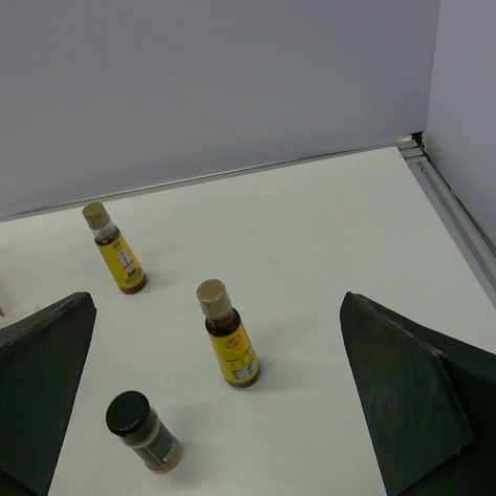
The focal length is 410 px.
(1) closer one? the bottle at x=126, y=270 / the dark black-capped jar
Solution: the dark black-capped jar
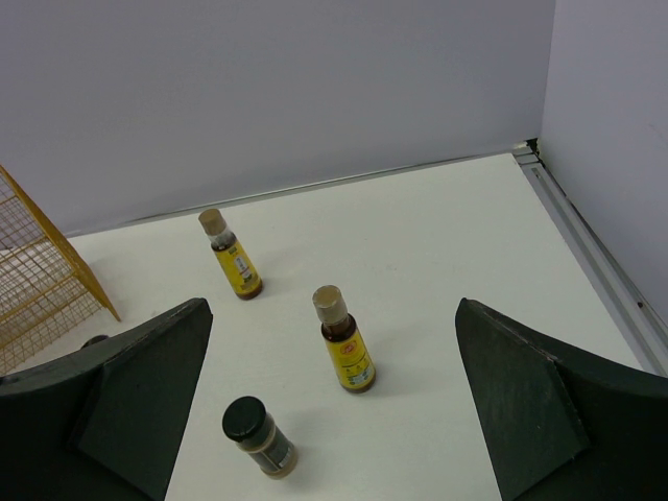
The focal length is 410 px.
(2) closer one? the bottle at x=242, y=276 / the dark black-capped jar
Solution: the dark black-capped jar
